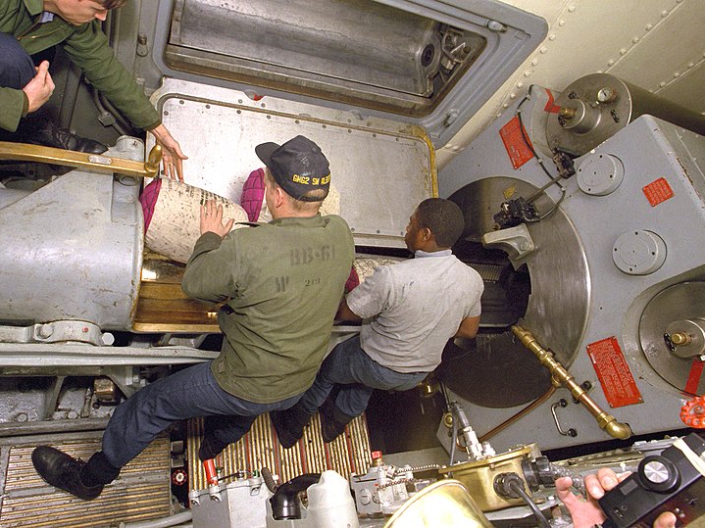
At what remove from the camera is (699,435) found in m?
1.10

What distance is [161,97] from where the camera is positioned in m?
2.19

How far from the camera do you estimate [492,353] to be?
249cm

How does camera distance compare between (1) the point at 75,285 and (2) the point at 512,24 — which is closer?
(1) the point at 75,285

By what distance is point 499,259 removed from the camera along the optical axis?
8.97 feet

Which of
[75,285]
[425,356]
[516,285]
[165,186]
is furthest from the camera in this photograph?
[516,285]

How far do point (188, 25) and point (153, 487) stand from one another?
7.00ft

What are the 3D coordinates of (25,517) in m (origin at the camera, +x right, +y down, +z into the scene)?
(-1.32, 1.03, 1.89)

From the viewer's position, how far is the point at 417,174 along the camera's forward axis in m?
2.73

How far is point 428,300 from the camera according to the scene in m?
1.91

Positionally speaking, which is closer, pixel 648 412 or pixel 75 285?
pixel 75 285

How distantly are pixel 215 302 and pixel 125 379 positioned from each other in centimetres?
76

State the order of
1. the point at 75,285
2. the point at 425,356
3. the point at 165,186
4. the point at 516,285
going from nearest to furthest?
the point at 75,285 → the point at 165,186 → the point at 425,356 → the point at 516,285

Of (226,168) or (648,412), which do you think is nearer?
(648,412)

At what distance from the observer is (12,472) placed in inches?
76.4

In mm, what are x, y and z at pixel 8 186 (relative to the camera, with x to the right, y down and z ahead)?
(-1349, -304, 1831)

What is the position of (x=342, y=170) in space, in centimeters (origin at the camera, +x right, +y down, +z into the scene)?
(-5, -50, 251)

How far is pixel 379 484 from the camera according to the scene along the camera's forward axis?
1559mm

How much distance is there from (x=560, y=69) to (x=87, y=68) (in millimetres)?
2141

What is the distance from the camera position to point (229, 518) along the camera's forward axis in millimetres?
1518

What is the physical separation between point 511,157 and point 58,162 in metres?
2.04

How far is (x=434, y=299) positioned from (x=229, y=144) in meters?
1.22

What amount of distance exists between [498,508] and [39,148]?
1742mm
